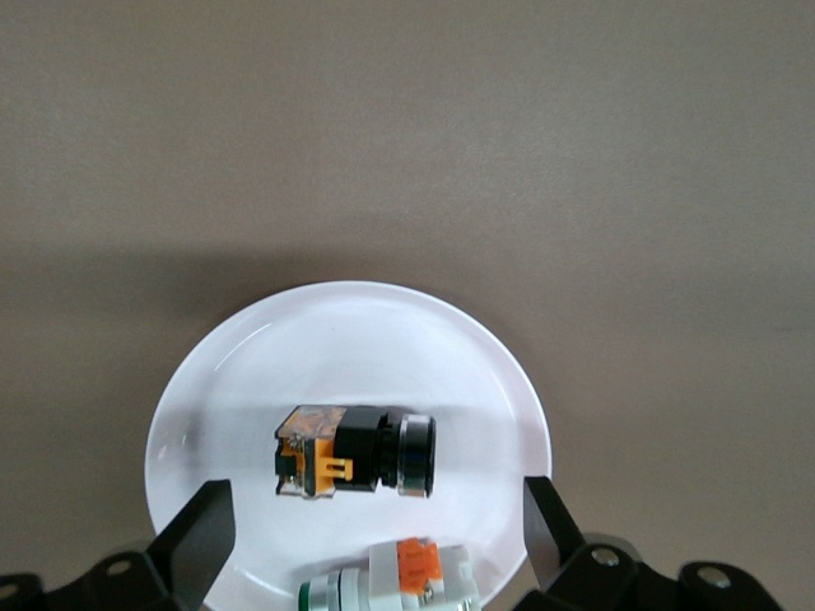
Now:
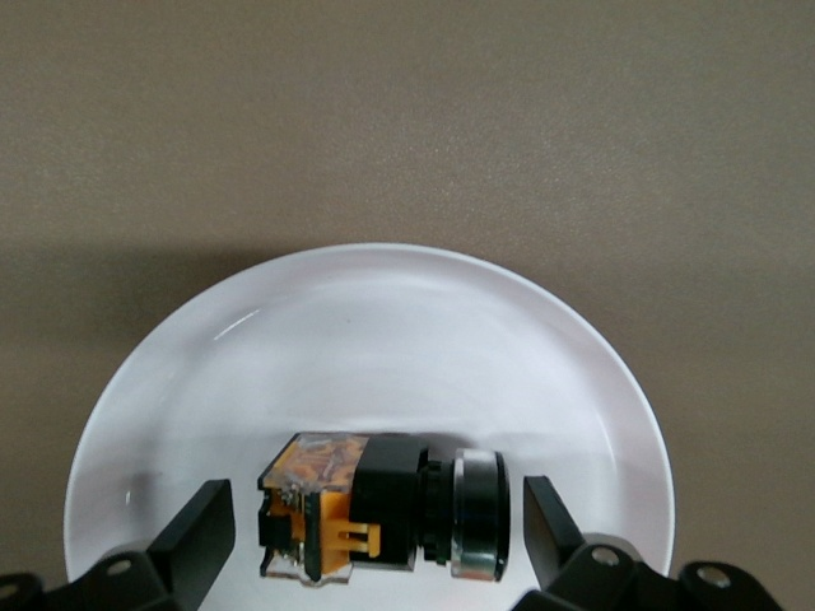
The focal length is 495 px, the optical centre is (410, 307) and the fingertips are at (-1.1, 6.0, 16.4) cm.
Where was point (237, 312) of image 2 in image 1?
[257, 324]
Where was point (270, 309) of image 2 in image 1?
[279, 322]
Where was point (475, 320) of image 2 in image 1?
[421, 329]
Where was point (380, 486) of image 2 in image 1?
[353, 436]
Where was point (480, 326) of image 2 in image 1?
[424, 333]
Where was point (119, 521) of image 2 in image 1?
[179, 464]
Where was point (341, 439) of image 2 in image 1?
[328, 409]
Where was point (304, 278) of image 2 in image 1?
[302, 301]
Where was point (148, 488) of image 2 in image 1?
[197, 442]
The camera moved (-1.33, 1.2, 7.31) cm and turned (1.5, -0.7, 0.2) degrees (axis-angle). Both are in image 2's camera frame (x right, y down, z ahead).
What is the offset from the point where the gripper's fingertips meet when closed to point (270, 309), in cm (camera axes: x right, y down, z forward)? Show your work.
Same point in image 1: (279, 322)
Lens distortion: small
Corrected for the turn = (279, 322) rotated by (-1.5, 0.7, -0.2) degrees = (285, 335)
Parallax in y = 335 - 309 = 26 px
Pixels from centre = 335 - 307 = 28 px
Depth = (focal length · move down - pixels from centre · move ahead) / parallax = (495 · 1.2 - 28 · 7.31) / 26 = (594 - 204.68) / 26 = 389.32 / 26 = 15.0 cm
Right of the camera = (x - centre x) · depth / focal length = (270 - 410) · 15.0 / 495 = -4.2 cm
Down from the camera = (y - centre y) · depth / focal length = (309 - 307) · 15.0 / 495 = 0.1 cm
Offset = (right, down, depth) - fingertips = (-4.2, 0.1, 15.0) - (-1.1, 6.0, 16.4) = (-3.1, -5.9, -1.4) cm
Would the fingertips close on that exact spot? no
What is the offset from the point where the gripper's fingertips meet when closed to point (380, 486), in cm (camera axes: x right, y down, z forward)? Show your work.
Same point in image 1: (353, 436)
Lens distortion: small
Corrected for the turn = (353, 436) rotated by (-1.5, 0.7, -0.2) degrees = (359, 450)
Parallax in y = 450 - 486 = -36 px
Pixels from centre = 450 - 307 = 143 px
Depth = (focal length · move down - pixels from centre · move ahead) / parallax = (495 · 1.2 - 143 · 7.31) / (-36) = (594 - 1045.33) / (-36) = -451.33 / (-36) = 12.5 cm
Right of the camera = (x - centre x) · depth / focal length = (380 - 410) · 12.5 / 495 = -0.8 cm
Down from the camera = (y - centre y) · depth / focal length = (486 - 307) · 12.5 / 495 = 4.5 cm
Offset = (right, down, depth) - fingertips = (-0.8, 4.5, 12.5) - (-1.1, 6.0, 16.4) = (0.3, -1.5, -3.9) cm
Would the fingertips close on that exact spot? maybe
